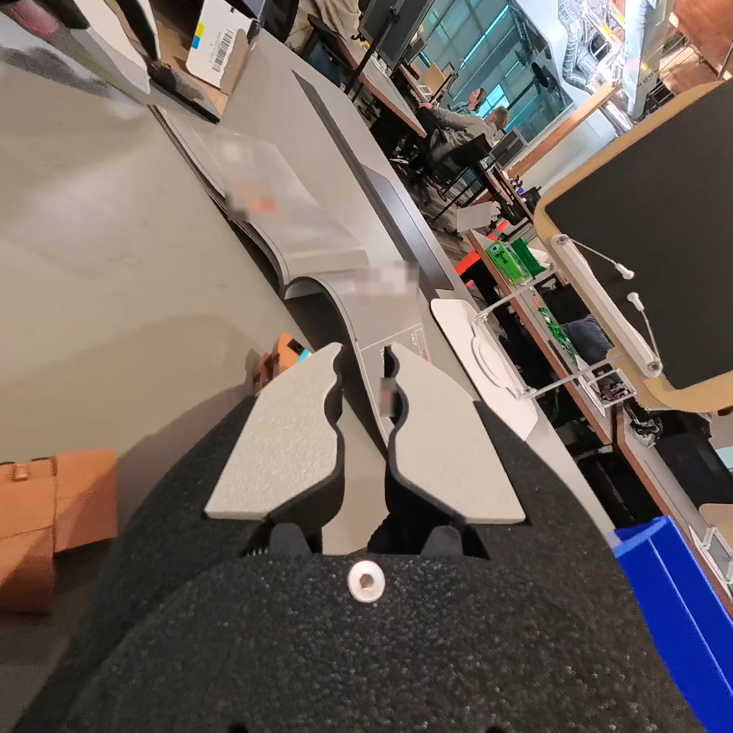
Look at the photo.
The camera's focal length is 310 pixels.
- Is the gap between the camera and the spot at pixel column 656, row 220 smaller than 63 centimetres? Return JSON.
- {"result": true}
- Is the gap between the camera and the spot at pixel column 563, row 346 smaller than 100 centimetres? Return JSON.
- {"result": false}
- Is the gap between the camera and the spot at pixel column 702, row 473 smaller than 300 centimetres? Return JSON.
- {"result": true}
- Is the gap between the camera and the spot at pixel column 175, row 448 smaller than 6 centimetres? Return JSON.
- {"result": false}
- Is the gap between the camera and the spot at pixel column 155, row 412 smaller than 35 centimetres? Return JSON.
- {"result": true}
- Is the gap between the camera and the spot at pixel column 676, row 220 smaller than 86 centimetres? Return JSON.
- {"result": true}
